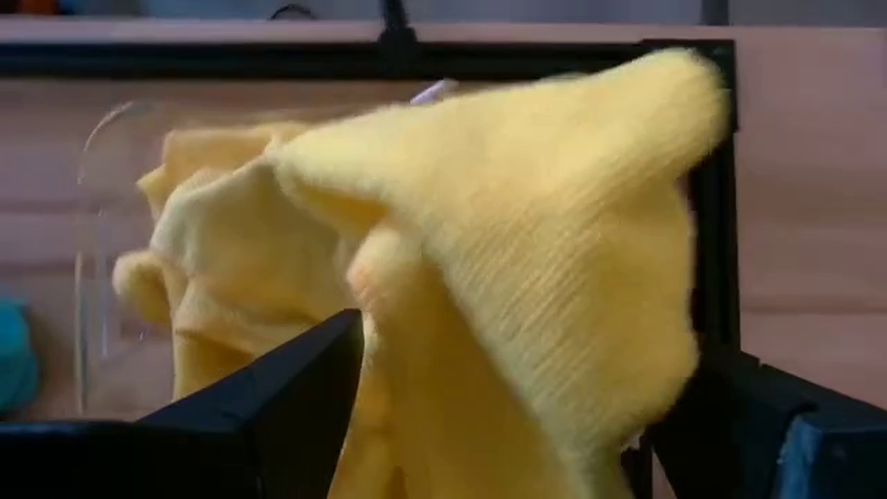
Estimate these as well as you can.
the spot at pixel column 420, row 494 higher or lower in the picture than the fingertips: lower
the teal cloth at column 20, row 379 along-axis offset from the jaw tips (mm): 142
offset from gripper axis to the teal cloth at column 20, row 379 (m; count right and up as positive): [-0.287, -0.122]
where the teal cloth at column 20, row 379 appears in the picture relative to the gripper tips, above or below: below
